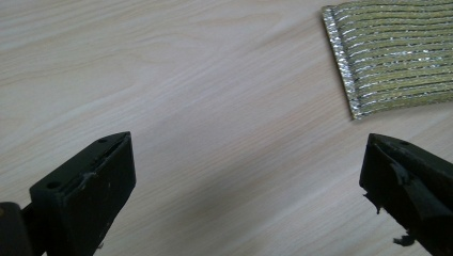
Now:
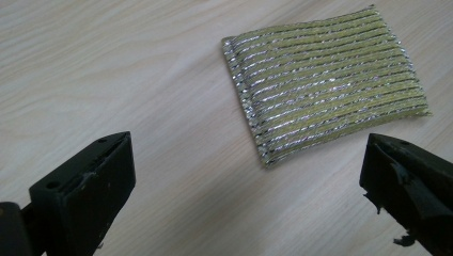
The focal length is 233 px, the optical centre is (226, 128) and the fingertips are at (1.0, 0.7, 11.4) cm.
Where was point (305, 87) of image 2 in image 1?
[400, 54]
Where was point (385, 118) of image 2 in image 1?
out of view
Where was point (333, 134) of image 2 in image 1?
[422, 98]
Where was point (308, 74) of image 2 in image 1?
[403, 43]
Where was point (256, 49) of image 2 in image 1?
[357, 17]
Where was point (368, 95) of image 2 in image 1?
out of view
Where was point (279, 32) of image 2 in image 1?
[378, 5]
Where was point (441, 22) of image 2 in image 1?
out of view
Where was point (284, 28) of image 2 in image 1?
[383, 2]
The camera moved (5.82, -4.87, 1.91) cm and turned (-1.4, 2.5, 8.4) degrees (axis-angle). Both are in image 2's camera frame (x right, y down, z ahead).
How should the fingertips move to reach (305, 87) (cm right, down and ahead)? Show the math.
Same point in image 1: (400, 54)
Lens distortion: small
With the camera's turn undone = (400, 54) rotated by (1.4, -2.5, -8.4) degrees = (374, 27)
Disparity in x = 374 - 305 = 69 px
Pixels from centre = 374 - 226 = 148 px
Depth = (focal length * move right - pixels from centre * move ahead) / disparity = (233 * 5.82 - 148 * 1.91) / 69 = (1356.06 - 282.68) / 69 = 1073.38 / 69 = 15.6 cm
Right of the camera = (x - centre x) * depth / focal length = (305 - 226) * 15.6 / 233 = 5.3 cm
Down from the camera = (y - centre y) * depth / focal length = (87 - 128) * 15.6 / 233 = -2.7 cm
Offset = (right, down, depth) - fingertips = (5.3, -2.7, 15.6) - (1.0, 0.7, 11.4) = (4.3, -3.4, 4.2) cm
Would the fingertips close on that exact spot? no
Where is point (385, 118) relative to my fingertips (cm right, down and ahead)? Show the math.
Same point in image 1: out of view, so can't triangulate
Depth by eye: about 15.6 cm
Right of the camera = (x - centre x) * depth / focal length = (385 - 226) * 15.6 / 233 = 10.6 cm
Down from the camera = (y - centre y) * depth / focal length = (118 - 128) * 15.6 / 233 = -0.7 cm
Offset = (right, down, depth) - fingertips = (10.6, -0.7, 15.6) - (1.0, 0.7, 11.4) = (9.6, -1.4, 4.2) cm
Would the fingertips close on that exact spot? no
